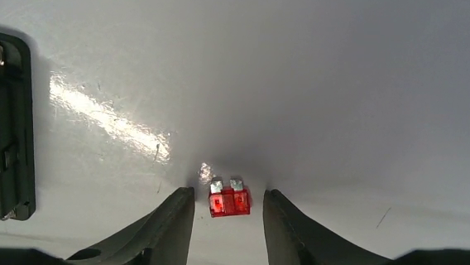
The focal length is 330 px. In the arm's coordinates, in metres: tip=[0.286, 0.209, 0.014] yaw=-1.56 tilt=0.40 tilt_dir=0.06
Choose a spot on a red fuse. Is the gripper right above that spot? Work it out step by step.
Red fuse: pixel (228, 201)
Spot straight below the gripper: (221, 195)
Error right in the image ≈ 0.004 m
Error up in the image ≈ -0.001 m
Image right, in the arm's axes = (cos(yaw), sin(yaw)) = (cos(-1.56), sin(-1.56)) = (0.011, -1.000)
Image up, in the arm's axes = (-sin(yaw), cos(yaw)) = (1.000, 0.011)
Move = error right × image right + error up × image up = 0.004 × (0.011, -1.000) + (-0.001) × (1.000, 0.011) = (-0.001, -0.004) m
New position = tip + move = (0.286, 0.209) + (-0.001, -0.004) = (0.285, 0.205) m
Length of the move = √((-0.001)² + (-0.004)²) = 0.004 m
Lined up (within 0.02 m)? 0.004 < 0.02, so yes
